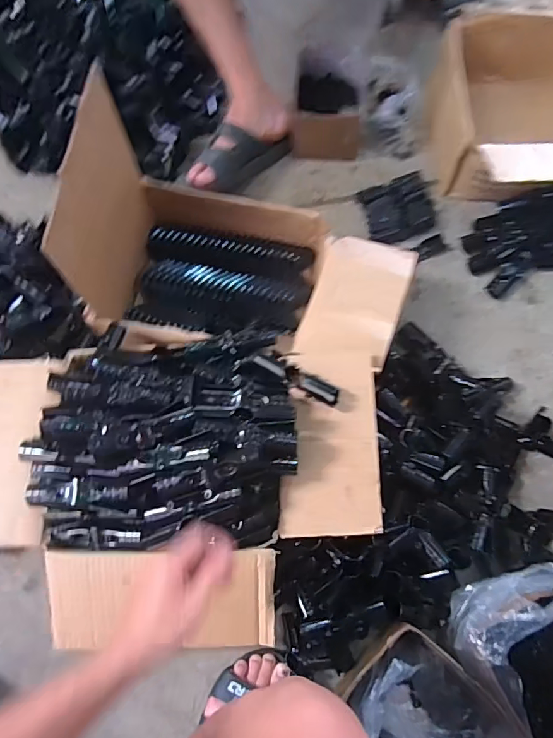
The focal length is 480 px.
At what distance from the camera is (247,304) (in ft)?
2.90

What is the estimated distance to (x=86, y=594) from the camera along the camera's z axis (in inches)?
24.17

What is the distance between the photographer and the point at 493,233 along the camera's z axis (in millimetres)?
953

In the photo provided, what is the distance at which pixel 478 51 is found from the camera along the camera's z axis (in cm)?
108.8

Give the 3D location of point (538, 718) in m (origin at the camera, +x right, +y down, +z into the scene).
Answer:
(0.371, 0.496, 0.610)

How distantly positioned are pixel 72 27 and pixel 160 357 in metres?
0.71

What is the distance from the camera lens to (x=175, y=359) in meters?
0.70

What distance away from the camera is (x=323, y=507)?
614 mm

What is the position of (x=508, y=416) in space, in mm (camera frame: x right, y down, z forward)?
(401, 86, 811)

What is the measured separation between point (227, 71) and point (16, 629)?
1008 millimetres

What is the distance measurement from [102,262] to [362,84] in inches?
28.32

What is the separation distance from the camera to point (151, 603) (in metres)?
0.43

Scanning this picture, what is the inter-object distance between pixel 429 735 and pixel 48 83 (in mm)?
1296

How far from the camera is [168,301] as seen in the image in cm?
88.8

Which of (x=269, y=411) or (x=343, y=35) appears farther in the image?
(x=343, y=35)

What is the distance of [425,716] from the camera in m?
0.62

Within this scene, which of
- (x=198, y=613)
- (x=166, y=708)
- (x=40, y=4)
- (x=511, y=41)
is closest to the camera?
(x=198, y=613)

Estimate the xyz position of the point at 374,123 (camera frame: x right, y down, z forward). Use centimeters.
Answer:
(20.2, -48.5, 104.1)

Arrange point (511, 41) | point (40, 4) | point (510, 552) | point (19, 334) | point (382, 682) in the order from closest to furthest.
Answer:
point (382, 682) < point (510, 552) < point (19, 334) < point (511, 41) < point (40, 4)

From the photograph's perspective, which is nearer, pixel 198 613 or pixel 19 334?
pixel 198 613

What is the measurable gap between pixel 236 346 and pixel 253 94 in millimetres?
536

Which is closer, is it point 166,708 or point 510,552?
point 166,708

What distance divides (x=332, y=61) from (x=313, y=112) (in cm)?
9.4
